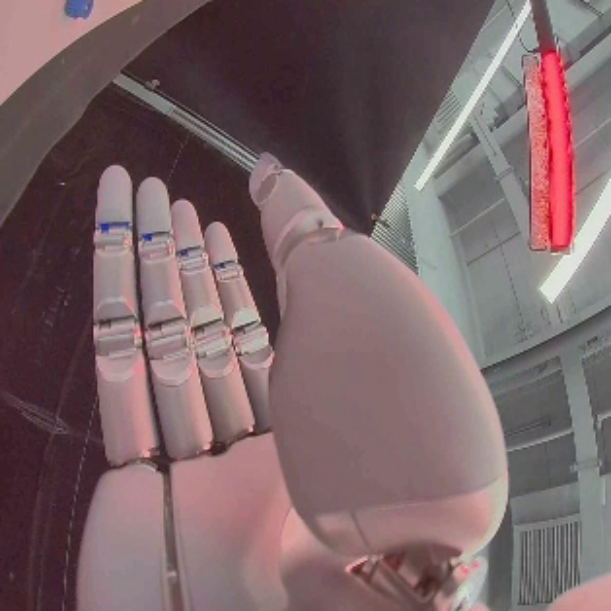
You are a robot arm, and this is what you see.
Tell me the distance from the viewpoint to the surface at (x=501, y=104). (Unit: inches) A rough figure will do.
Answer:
91
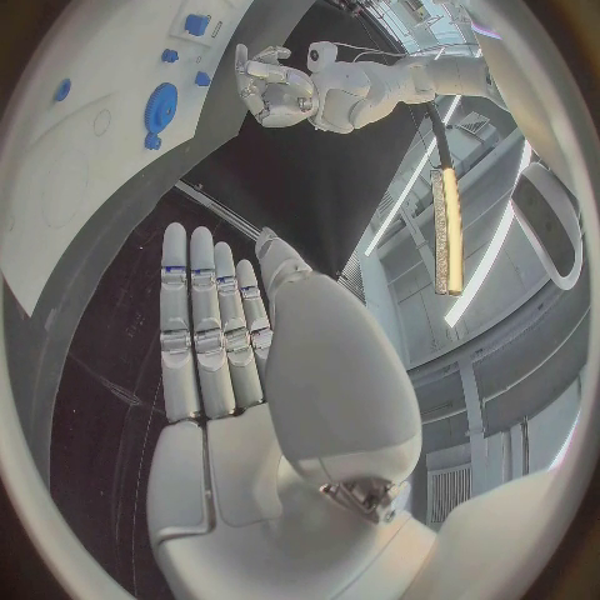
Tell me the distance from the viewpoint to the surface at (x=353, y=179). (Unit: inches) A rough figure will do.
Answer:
43
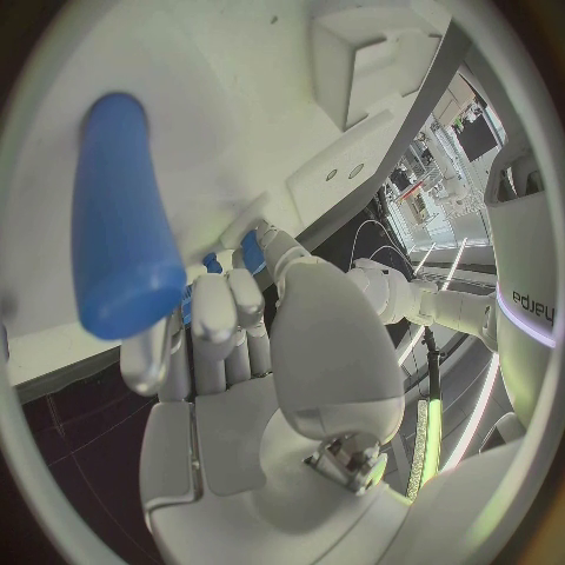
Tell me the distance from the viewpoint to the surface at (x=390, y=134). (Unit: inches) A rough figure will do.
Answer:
5
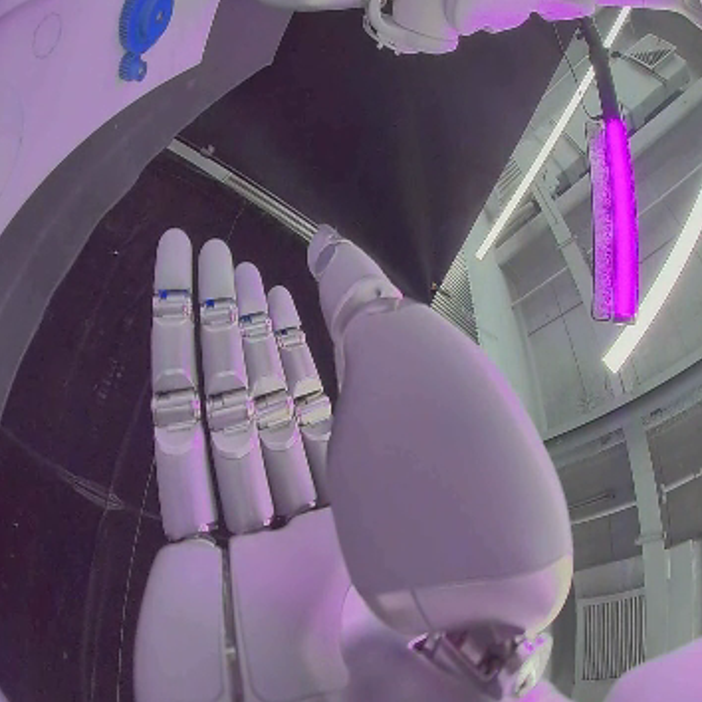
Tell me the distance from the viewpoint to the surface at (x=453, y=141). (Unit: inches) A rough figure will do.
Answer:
40
